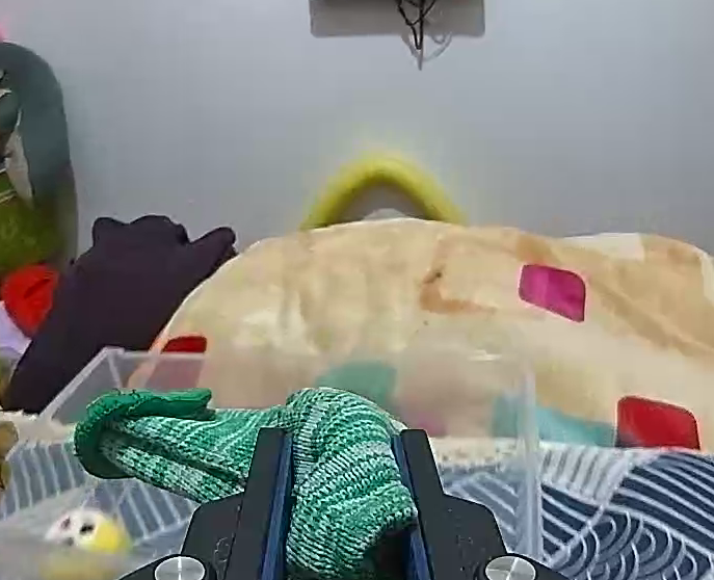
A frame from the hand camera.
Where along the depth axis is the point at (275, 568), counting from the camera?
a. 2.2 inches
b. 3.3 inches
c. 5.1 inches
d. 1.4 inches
b

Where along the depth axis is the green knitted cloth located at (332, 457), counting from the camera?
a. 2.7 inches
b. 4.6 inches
b

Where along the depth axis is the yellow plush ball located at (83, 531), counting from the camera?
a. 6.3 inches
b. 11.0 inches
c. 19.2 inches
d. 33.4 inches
b

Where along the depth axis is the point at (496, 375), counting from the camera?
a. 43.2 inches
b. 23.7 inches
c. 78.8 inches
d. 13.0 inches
d

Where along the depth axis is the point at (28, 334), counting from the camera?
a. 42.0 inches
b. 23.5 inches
a

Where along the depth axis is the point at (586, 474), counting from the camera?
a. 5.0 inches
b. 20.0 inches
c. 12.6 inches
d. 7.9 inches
c

